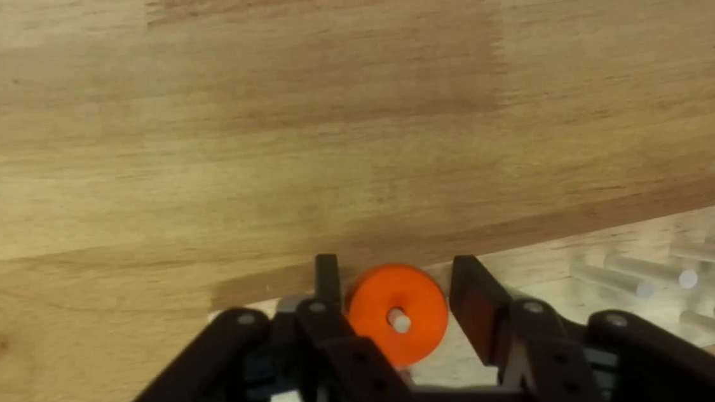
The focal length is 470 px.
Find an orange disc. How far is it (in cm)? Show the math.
Pixel: (394, 286)
Edge pixels: (362, 277), (438, 344)
Span in pixels = √((438 − 362)² + (344 − 277)²) = 101 px
Actual span ≈ 3.7 cm
Distance from the camera = focal length × actual span ÷ span in pixels = 470 × 3.7 ÷ 101 = 17.2 cm
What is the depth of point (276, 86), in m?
0.18
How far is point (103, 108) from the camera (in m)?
0.18
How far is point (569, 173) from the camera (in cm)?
18.8
